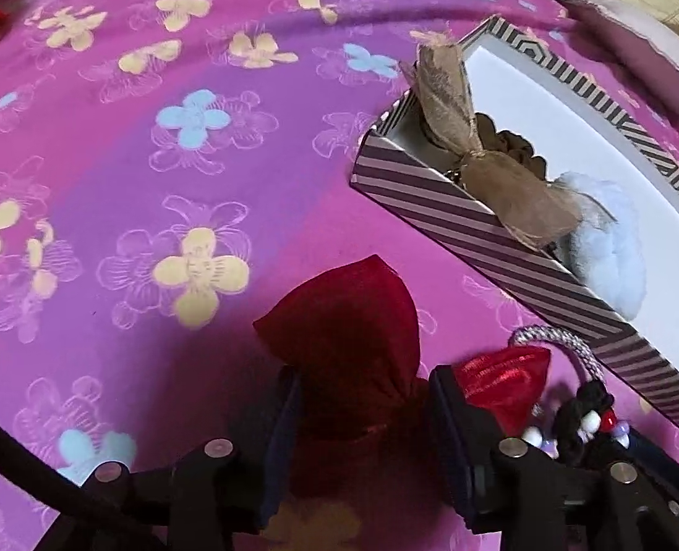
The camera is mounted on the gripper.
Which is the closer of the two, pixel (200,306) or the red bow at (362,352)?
The red bow at (362,352)
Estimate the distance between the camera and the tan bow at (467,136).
About 15.3 cm
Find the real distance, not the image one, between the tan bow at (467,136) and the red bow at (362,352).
About 10.7 cm
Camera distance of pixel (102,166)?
About 15.2 cm
